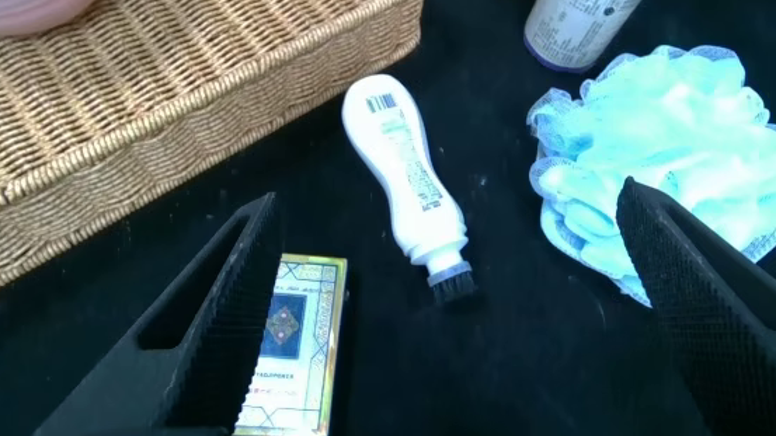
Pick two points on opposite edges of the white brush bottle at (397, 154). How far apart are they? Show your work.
True size ≈ 14.7 cm
Opposite edges: (363, 78), (461, 294)
Size in the image = √((461 − 363)² + (294 − 78)²) = 237 px
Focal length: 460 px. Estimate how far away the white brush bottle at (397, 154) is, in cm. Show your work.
Distance from the camera = focal length × true size ÷ size in the image = 460 × 14.7 ÷ 237 = 28.5 cm
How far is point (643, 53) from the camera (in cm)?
36.9
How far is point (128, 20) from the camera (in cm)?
30.6
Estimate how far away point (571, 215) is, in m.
0.25
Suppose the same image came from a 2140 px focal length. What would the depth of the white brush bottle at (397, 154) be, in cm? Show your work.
Distance from the camera = focal length × true size ÷ size in the image = 2140 × 14.7 ÷ 237 = 132.7 cm
